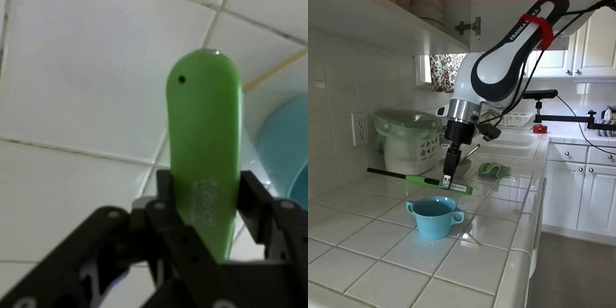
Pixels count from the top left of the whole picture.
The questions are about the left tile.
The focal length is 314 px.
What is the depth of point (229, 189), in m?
0.151
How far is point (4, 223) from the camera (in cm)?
23.4
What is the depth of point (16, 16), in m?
0.164
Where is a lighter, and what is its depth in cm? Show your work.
Pixel: (204, 124)
Endpoints: (170, 153), (239, 155)
Span in the image = sqrt((239 - 170)^2 + (155 - 153)^2) = 69 px
True span: about 3.2 cm
Distance from the camera = focal length * true span / span in the image = 314 * 3.2 / 69 = 14.6 cm
